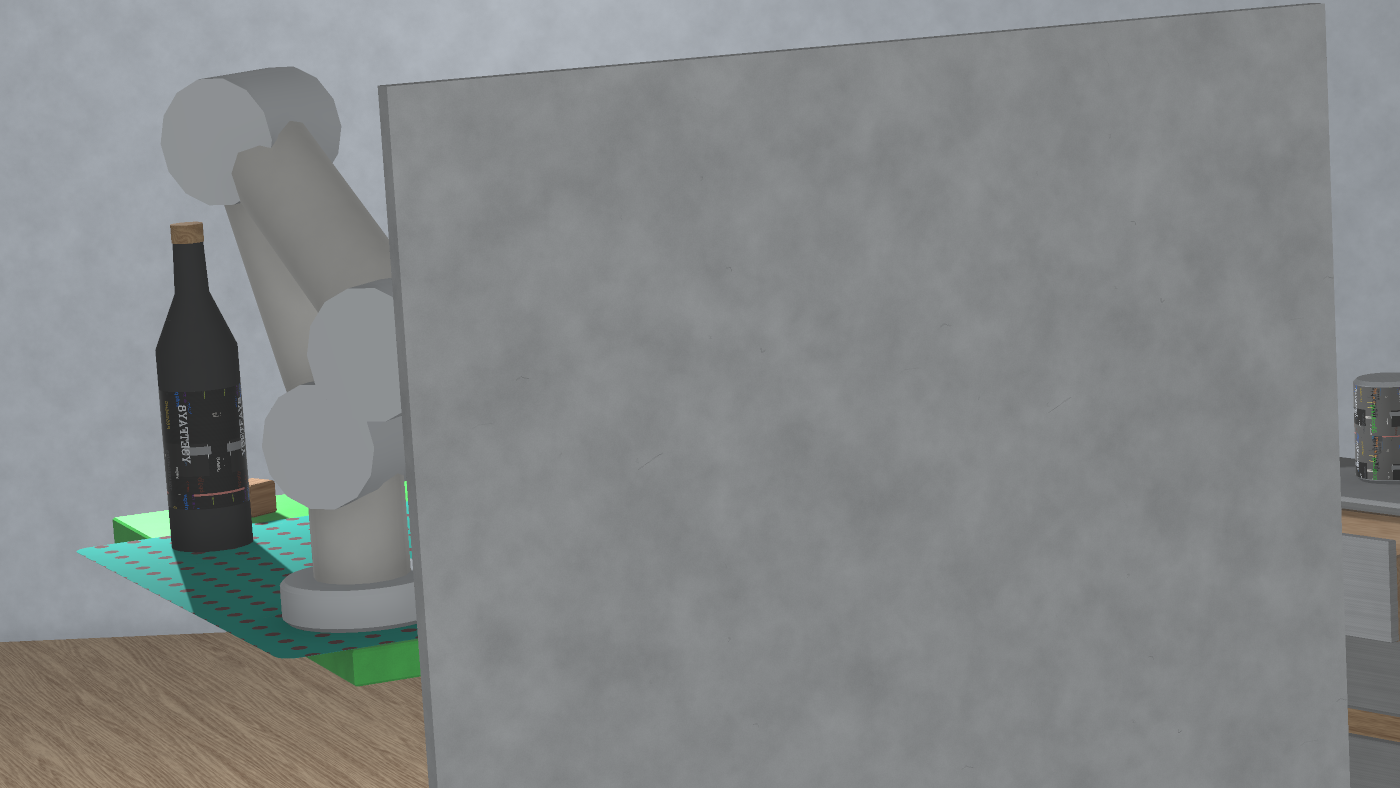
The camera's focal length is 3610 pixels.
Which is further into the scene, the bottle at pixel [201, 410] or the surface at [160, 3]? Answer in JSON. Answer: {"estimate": "surface at [160, 3]"}
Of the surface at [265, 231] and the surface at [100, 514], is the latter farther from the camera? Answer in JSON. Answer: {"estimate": true}
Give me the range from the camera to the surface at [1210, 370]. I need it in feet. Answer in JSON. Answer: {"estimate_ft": 9.7}
